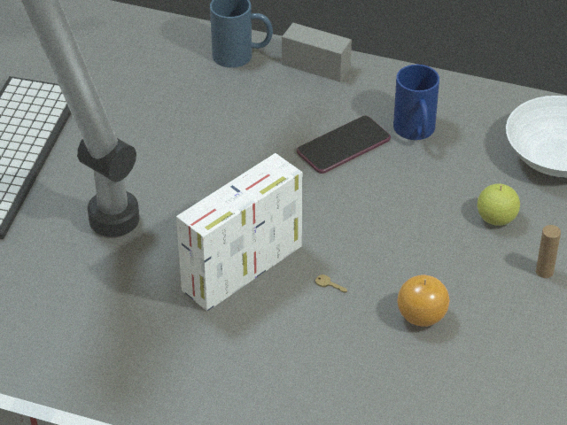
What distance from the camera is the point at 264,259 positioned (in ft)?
7.23

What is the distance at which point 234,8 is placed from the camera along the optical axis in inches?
100.81

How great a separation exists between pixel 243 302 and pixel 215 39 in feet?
1.84

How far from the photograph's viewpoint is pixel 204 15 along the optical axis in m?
3.89

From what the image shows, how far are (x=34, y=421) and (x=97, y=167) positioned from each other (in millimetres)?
517

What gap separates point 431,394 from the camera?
2057 millimetres

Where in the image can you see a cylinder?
[547,251]

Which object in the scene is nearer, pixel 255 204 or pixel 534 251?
pixel 255 204

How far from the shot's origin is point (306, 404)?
2.04m

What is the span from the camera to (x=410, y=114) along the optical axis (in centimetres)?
239.7

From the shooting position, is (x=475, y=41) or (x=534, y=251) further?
(x=475, y=41)

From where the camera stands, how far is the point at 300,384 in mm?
2070

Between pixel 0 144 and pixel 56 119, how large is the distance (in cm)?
10.4

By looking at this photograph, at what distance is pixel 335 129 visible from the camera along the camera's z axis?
2439 mm

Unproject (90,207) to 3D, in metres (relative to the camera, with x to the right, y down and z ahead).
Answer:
(-0.293, -0.007, 2.272)

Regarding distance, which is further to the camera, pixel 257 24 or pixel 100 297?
pixel 257 24

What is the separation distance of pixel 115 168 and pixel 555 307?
67.1 cm

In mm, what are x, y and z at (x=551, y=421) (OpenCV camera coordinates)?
(363, 282, 2023)
